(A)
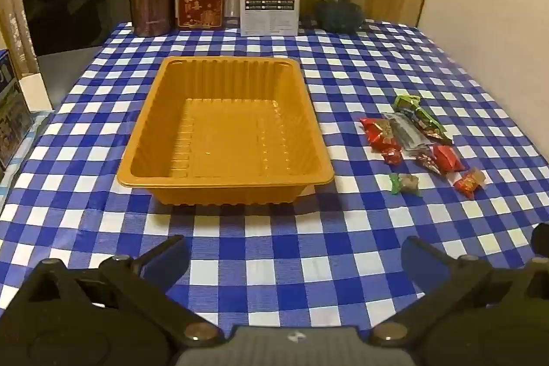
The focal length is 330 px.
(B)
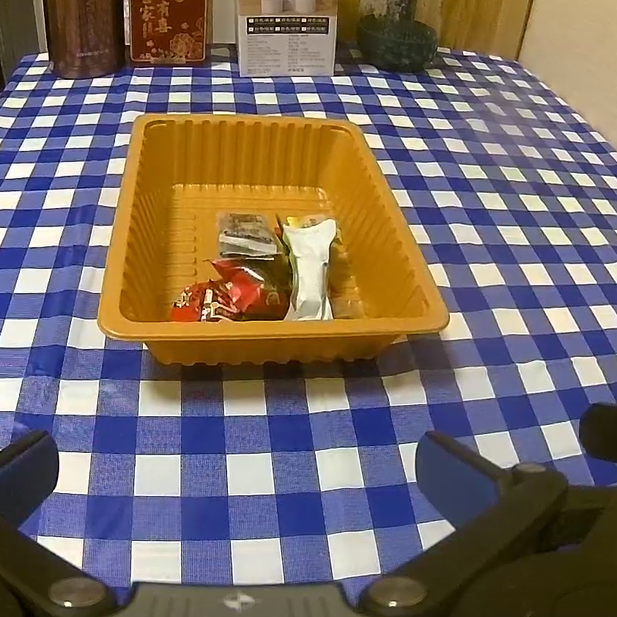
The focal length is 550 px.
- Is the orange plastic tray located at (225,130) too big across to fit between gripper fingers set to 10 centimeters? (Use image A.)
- yes
